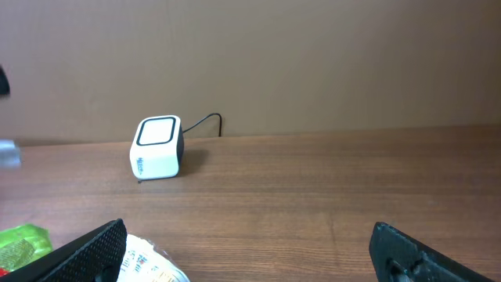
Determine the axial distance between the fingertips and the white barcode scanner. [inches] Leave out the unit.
13.8
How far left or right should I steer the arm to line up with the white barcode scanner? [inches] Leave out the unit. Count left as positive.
6.7
